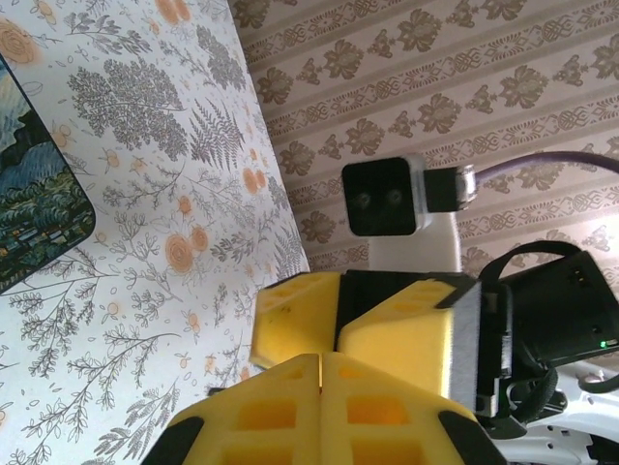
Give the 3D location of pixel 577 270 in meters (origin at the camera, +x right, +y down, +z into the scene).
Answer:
(0.152, 0.022, 0.214)

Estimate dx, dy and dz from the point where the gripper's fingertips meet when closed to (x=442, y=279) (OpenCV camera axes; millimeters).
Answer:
(53, -15, 66)

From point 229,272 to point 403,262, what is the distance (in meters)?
0.287

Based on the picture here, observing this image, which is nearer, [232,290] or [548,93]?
[232,290]

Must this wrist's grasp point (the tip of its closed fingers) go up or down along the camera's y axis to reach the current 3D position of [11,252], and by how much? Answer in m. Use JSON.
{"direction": "up", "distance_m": 0.026}

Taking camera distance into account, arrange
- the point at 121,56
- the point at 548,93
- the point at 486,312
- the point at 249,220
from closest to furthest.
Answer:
the point at 486,312, the point at 121,56, the point at 249,220, the point at 548,93

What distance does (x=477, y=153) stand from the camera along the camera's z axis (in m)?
0.654

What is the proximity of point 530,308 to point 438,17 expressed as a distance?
570 millimetres

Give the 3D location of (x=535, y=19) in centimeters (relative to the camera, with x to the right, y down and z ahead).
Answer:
(35.1, -33.6, 58.7)

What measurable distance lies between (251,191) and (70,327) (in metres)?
0.342

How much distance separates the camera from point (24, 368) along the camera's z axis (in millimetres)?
215

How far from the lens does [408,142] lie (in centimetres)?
67.6

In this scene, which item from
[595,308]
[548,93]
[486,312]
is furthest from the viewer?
[548,93]

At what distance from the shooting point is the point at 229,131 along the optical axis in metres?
0.534

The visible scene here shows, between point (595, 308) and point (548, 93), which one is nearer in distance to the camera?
point (595, 308)

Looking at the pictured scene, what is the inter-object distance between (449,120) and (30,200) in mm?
633

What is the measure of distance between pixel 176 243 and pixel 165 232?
1.6 cm

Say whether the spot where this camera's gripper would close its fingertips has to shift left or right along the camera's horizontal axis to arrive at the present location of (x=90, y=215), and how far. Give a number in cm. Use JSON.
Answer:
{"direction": "left", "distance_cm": 11.7}

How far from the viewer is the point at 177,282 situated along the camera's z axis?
356 mm

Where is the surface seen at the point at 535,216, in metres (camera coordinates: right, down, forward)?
(0.392, -0.029, 0.659)

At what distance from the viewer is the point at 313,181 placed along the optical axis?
0.735 meters

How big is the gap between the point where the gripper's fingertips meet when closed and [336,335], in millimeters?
93

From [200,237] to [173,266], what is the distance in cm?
5.9

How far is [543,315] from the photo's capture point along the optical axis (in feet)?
0.705

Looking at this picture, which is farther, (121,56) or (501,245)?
(501,245)

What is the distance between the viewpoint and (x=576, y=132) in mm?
612

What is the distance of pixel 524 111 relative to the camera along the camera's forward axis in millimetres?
622
